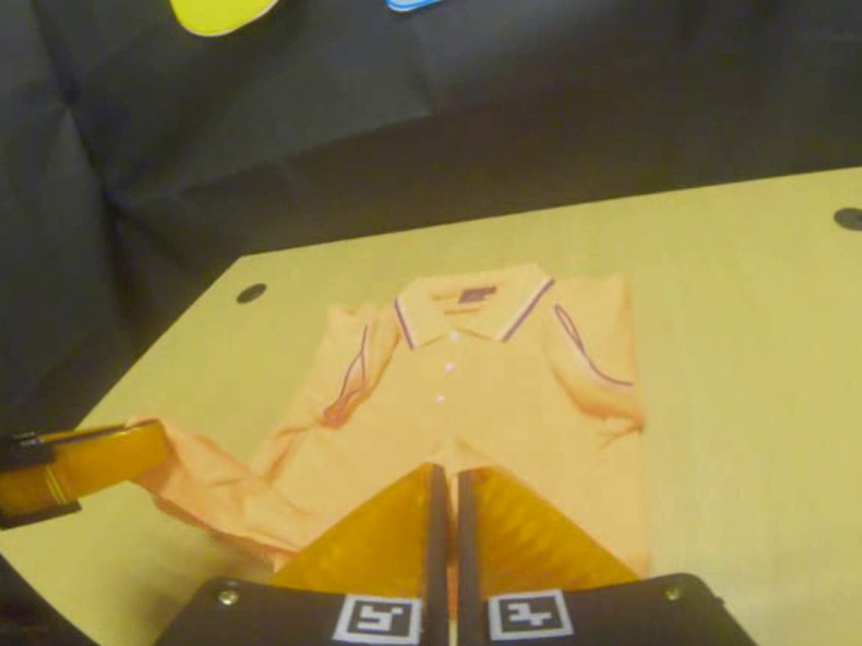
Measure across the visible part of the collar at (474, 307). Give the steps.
True size ≈ 14.9 cm
Endpoints: (398, 318), (540, 298)
Size in pixels = √((540 − 398)² + (318 − 298)²) = 143 px
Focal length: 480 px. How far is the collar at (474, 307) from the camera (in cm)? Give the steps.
Distance from the camera = focal length × true size / size in pixels = 480 × 14.9 / 143 = 50.0 cm
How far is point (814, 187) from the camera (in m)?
0.49
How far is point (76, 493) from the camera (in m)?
0.15
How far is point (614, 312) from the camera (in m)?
0.40
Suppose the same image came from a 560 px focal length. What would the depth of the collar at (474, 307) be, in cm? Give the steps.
Distance from the camera = focal length × true size / size in pixels = 560 × 14.9 / 143 = 58.3 cm
